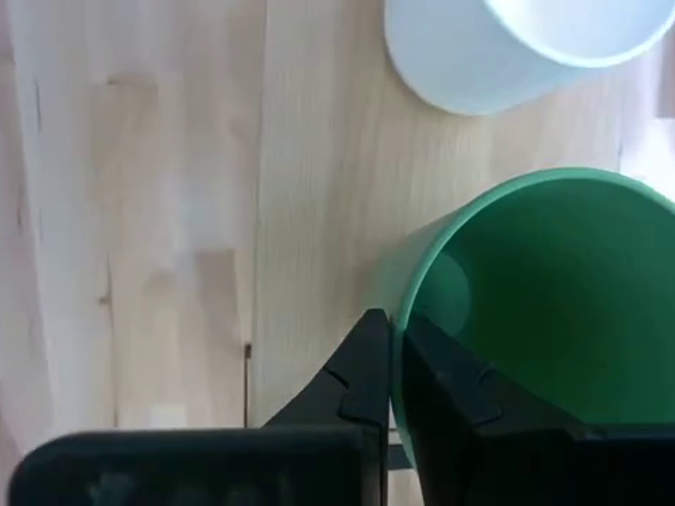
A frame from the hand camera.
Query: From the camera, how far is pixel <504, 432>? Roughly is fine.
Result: 2 inches from the camera.
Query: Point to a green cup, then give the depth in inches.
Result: <573, 297>, 5 inches
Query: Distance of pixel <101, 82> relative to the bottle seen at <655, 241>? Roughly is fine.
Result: This photo doesn't show any bottle.
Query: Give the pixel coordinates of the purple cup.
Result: I don't see a purple cup.
